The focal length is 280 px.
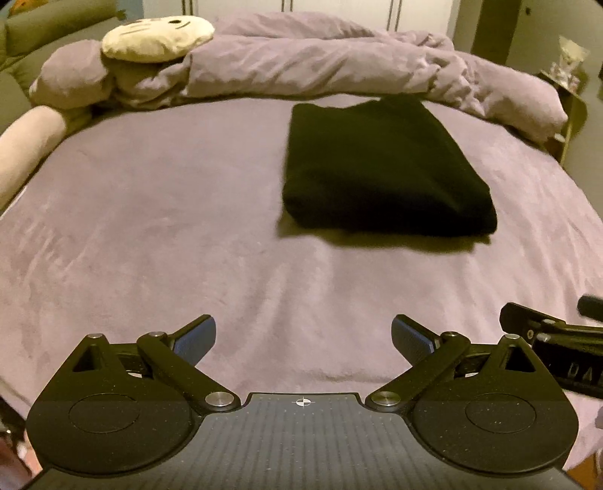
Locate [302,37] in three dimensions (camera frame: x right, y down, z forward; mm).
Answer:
(3, -709, 742)

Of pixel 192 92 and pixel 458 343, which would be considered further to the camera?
pixel 192 92

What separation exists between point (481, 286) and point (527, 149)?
576 millimetres

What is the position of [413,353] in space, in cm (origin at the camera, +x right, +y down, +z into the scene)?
(4.8, 4.4, 11.0)

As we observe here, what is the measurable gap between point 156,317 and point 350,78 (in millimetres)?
655

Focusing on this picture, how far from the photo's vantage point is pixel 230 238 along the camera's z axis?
0.321 m

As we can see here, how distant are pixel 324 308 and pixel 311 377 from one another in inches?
2.70

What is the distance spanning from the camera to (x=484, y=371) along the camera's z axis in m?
0.063

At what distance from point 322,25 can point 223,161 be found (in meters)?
0.726

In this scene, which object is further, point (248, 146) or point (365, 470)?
point (248, 146)

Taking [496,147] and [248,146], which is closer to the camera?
[248,146]

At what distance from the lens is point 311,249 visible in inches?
12.25

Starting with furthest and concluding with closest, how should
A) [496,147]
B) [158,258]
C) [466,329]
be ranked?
[496,147], [158,258], [466,329]

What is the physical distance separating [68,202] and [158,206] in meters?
0.205

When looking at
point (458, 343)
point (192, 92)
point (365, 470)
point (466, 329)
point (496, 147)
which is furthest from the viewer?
point (192, 92)

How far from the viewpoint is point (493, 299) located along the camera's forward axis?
273 mm

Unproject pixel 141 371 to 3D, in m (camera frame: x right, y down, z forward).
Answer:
(-0.056, 0.042, 0.082)

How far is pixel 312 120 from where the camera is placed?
394mm

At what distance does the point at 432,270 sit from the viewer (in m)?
0.298

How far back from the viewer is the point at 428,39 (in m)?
0.811

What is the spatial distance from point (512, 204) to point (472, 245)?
0.585ft

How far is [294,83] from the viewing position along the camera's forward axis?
1.942ft

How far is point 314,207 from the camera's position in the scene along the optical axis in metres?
0.298
